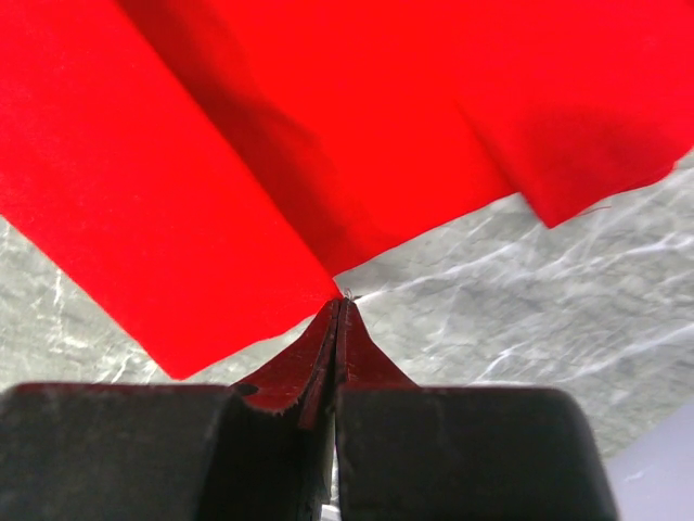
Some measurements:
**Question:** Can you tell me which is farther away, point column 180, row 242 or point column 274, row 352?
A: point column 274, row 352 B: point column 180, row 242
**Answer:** A

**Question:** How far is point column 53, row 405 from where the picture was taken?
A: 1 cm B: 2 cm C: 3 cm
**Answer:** C

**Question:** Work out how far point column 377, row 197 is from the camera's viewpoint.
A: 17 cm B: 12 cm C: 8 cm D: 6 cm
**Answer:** A

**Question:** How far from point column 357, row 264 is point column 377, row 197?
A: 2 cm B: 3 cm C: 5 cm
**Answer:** B

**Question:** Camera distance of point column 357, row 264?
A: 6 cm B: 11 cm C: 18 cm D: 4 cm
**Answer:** C

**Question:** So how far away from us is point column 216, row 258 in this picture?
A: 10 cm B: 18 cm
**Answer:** B

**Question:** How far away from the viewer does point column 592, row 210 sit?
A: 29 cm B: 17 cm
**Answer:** B

